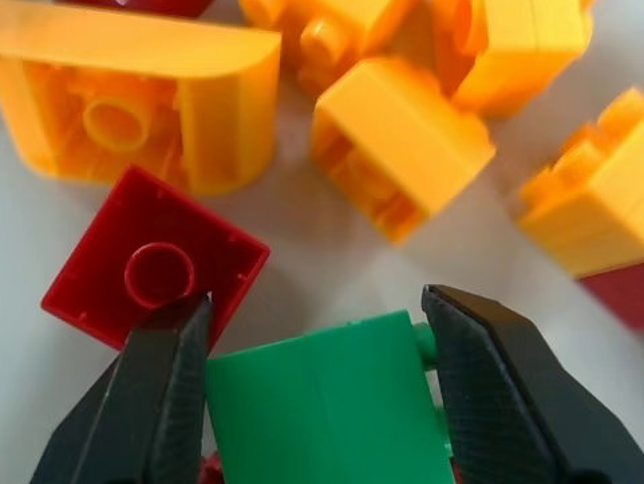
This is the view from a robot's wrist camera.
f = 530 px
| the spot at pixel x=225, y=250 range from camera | 10.2 cm. |
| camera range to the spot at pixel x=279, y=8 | 11.0 cm. |
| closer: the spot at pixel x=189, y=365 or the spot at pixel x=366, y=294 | The spot at pixel x=189, y=365. |
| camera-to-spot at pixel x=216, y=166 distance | 11.4 cm. |
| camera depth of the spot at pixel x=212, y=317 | 9.8 cm. |
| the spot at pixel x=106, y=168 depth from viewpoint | 11.1 cm. |
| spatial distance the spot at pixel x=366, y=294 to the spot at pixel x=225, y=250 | 3.8 cm. |
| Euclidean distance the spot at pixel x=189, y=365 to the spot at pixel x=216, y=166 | 4.9 cm. |
